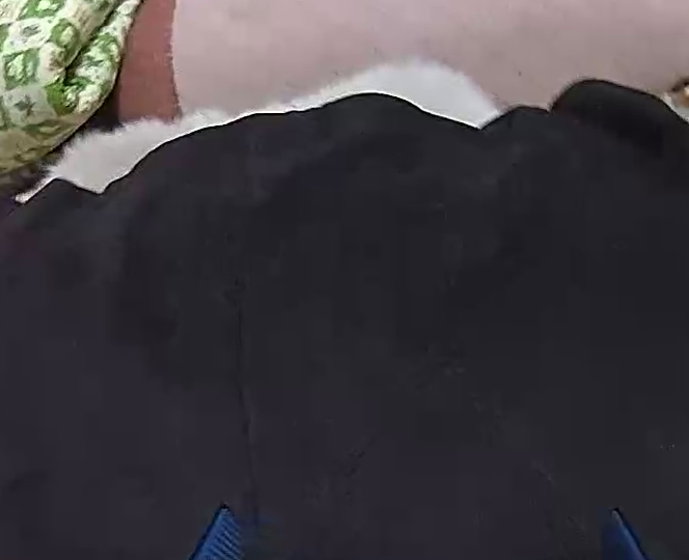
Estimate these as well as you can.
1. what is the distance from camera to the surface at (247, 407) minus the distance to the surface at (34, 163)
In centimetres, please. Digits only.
-48.3
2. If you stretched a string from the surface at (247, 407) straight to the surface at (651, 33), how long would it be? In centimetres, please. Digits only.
56.5
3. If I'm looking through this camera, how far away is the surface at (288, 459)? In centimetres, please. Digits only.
16.9
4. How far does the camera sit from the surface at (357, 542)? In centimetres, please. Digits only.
15.6
